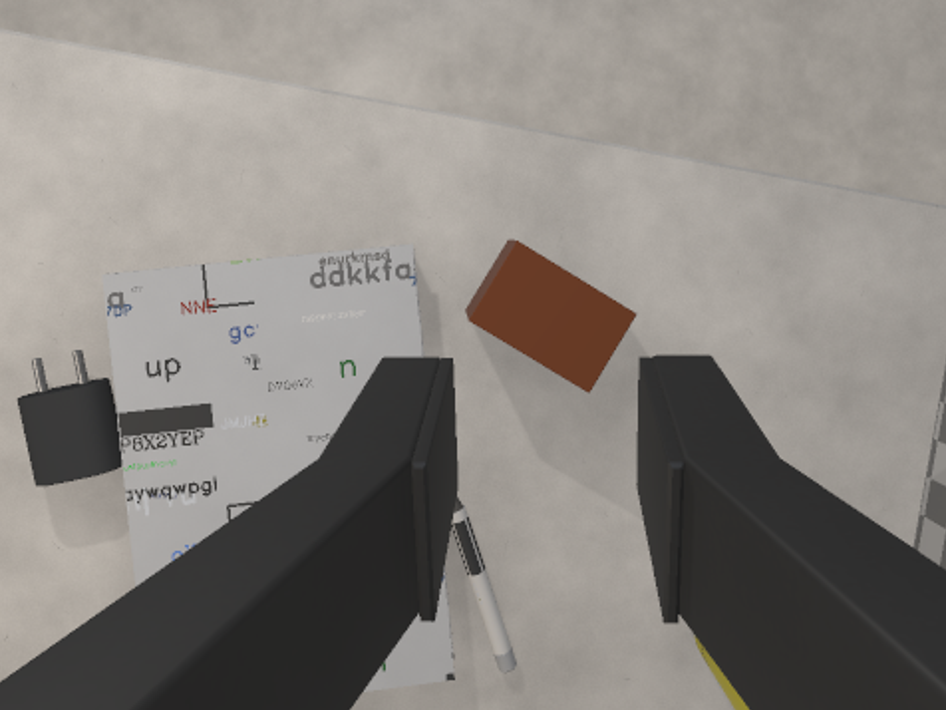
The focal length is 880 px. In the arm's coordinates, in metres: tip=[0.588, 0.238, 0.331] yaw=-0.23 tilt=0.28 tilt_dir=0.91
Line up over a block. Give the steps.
Block: pixel (549, 315)
Where the gripper would land: (468, 282)
Gap right in the image ≈ 0.035 m
Gap up in the image ≈ -0.011 m
Image right, in the arm's axes = (cos(yaw), sin(yaw)) = (cos(-0.23), sin(-0.23)) = (0.974, -0.228)
Image up, in the arm's axes = (-sin(yaw), cos(yaw)) = (0.228, 0.974)
Move = gap right × image right + gap up × image up = 0.035 × (0.974, -0.228) + (-0.011) × (0.228, 0.974) = (0.032, -0.019) m
New position = tip + move = (0.588, 0.238) + (0.032, -0.019) = (0.620, 0.219) m
Length of the move = √(0.032² + (-0.019)²) = 0.037 m
Lined up before the move (within 0.02 m)? 0.037 ≥ 0.02, so no
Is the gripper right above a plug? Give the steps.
Plug: pixel (70, 426)
Where the gripper would land: (468, 282)
Gap right in the image ≈ -0.185 m
Gap up in the image ≈ -0.062 m
Image right, in the arm's axes = (cos(yaw), sin(yaw)) = (cos(-0.23), sin(-0.23)) = (0.974, -0.228)
Image up, in the arm's axes = (-sin(yaw), cos(yaw)) = (0.228, 0.974)
Move = gap right × image right + gap up × image up = -0.185 × (0.974, -0.228) + (-0.062) × (0.228, 0.974) = (-0.194, -0.018) m
New position = tip + move = (0.588, 0.238) + (-0.194, -0.018) = (0.394, 0.220) m
Length of the move = √((-0.194)² + (-0.018)²) = 0.195 m
Lined up (within 0.02 m)? 0.195 ≥ 0.02, so no
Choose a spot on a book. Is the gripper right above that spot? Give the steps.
Book: pixel (253, 394)
Where the gripper would land: (468, 282)
Gap right in the image ≈ -0.102 m
Gap up in the image ≈ -0.050 m
Image right, in the arm's axes = (cos(yaw), sin(yaw)) = (cos(-0.23), sin(-0.23)) = (0.974, -0.228)
Image up, in the arm's axes = (-sin(yaw), cos(yaw)) = (0.228, 0.974)
Move = gap right × image right + gap up × image up = -0.102 × (0.974, -0.228) + (-0.050) × (0.228, 0.974) = (-0.111, -0.025) m
New position = tip + move = (0.588, 0.238) + (-0.111, -0.025) = (0.477, 0.213) m
Length of the move = √((-0.111)² + (-0.025)²) = 0.114 m
Lined up (within 0.02 m)? 0.114 ≥ 0.02, so no
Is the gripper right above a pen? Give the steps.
Pen: pixel (481, 589)
Where the gripper would land: (468, 282)
Gap right in the image ≈ 0.005 m
Gap up in the image ≈ -0.152 m
Image right, in the arm's axes = (cos(yaw), sin(yaw)) = (cos(-0.23), sin(-0.23)) = (0.974, -0.228)
Image up, in the arm's axes = (-sin(yaw), cos(yaw)) = (0.228, 0.974)
Move = gap right × image right + gap up × image up = 0.005 × (0.974, -0.228) + (-0.152) × (0.228, 0.974) = (-0.030, -0.149) m
New position = tip + move = (0.588, 0.238) + (-0.030, -0.149) = (0.558, 0.089) m
Length of the move = √((-0.030)² + (-0.149)²) = 0.152 m
Lined up (within 0.02 m)? 0.152 ≥ 0.02, so no
